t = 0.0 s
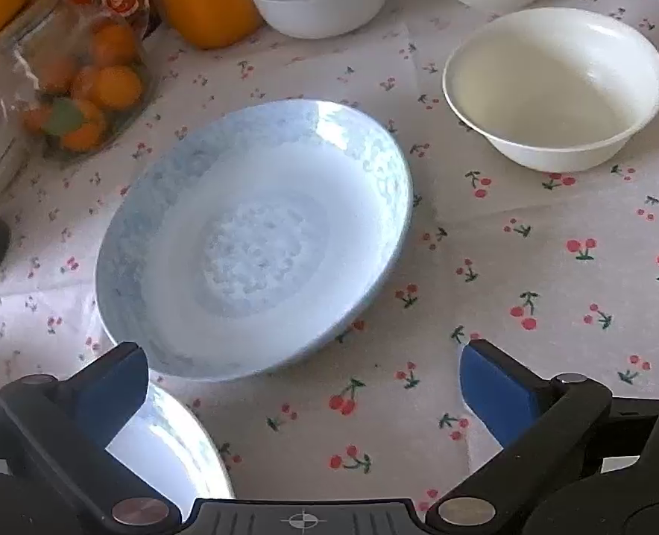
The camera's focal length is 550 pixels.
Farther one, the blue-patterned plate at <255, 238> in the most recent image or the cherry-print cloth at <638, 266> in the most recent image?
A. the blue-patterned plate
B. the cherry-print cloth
A

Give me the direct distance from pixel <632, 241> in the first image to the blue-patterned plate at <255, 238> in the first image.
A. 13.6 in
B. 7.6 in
B

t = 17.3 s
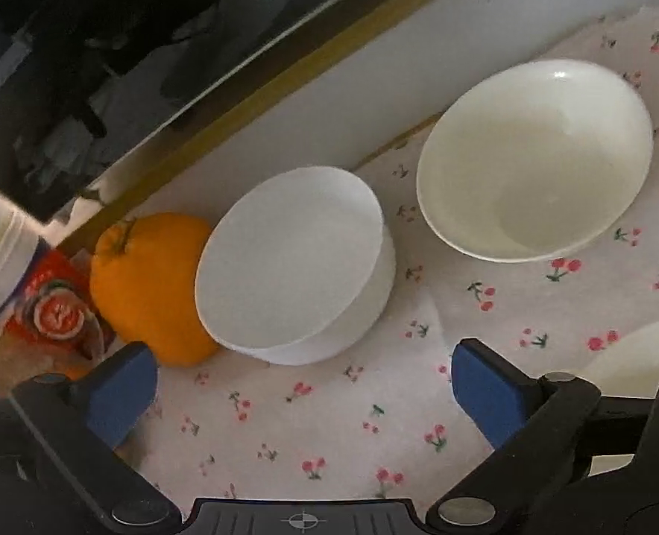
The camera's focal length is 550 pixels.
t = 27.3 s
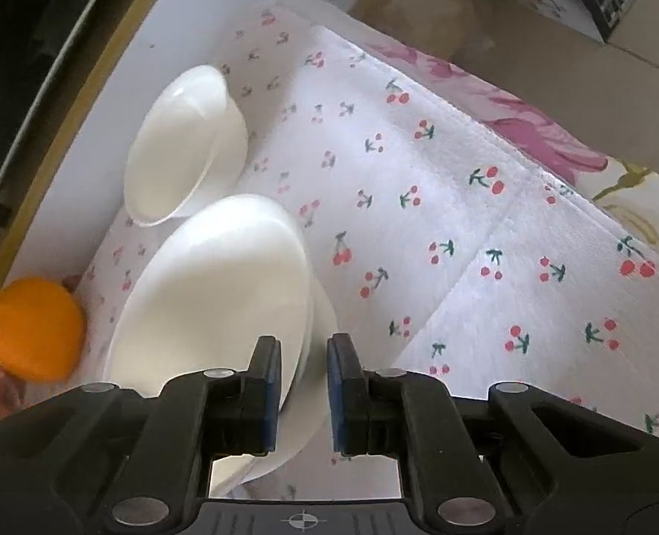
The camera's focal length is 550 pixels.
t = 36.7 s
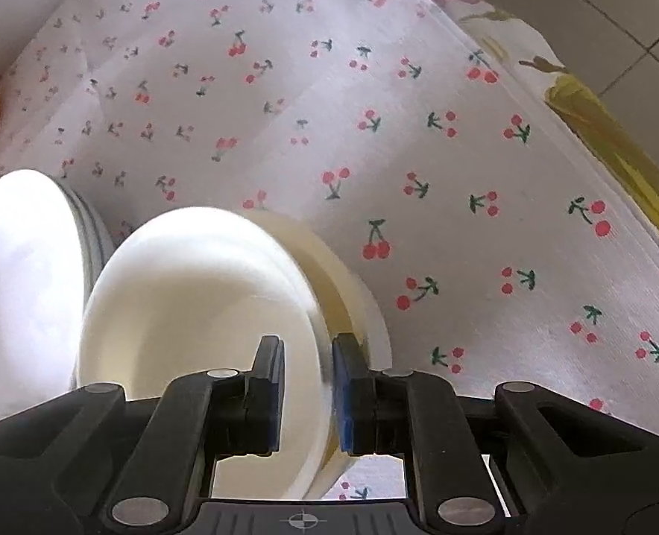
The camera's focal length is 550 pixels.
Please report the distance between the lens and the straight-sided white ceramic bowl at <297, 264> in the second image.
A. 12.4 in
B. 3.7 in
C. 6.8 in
A

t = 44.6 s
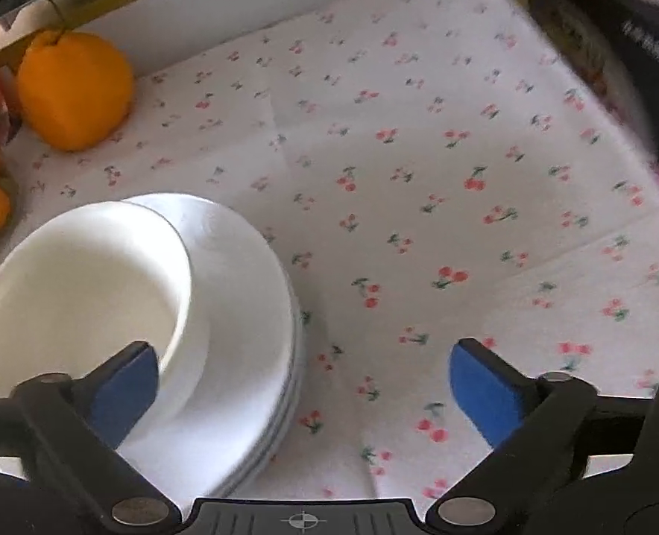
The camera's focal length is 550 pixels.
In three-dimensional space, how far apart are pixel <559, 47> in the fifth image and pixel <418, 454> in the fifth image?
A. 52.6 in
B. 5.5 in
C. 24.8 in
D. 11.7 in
C

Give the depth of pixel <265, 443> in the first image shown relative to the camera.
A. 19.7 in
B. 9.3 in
B

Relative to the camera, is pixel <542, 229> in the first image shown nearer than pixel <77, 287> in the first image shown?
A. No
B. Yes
B

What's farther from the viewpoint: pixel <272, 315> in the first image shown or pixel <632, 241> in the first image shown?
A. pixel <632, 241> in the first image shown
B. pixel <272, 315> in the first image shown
B

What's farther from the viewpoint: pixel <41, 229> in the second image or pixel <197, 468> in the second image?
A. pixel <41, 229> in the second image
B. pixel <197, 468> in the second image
A

